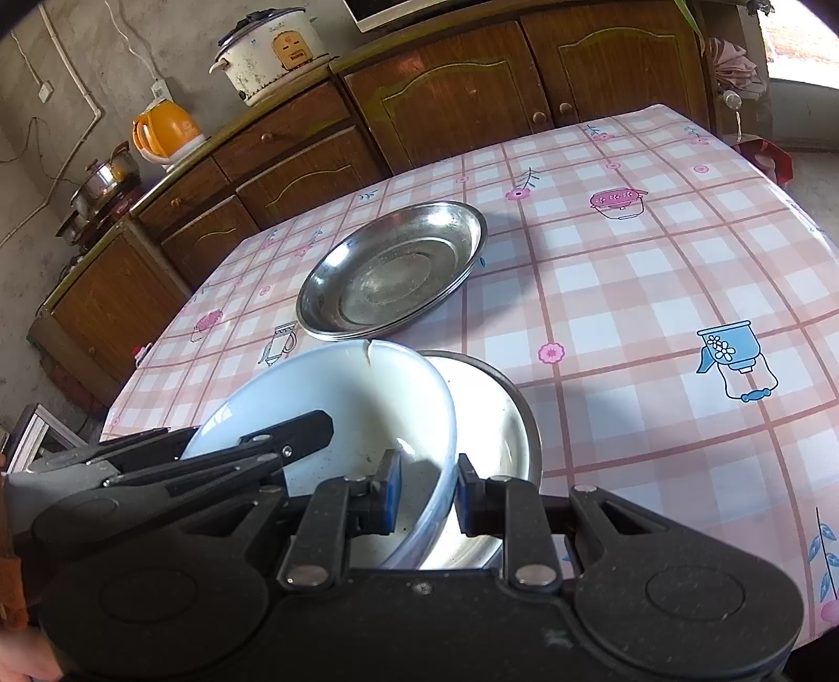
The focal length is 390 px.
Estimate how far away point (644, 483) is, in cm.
18.1
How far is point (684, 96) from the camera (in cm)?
51.1
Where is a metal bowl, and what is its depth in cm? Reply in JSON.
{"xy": [397, 266], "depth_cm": 41.0}
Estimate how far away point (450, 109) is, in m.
0.651
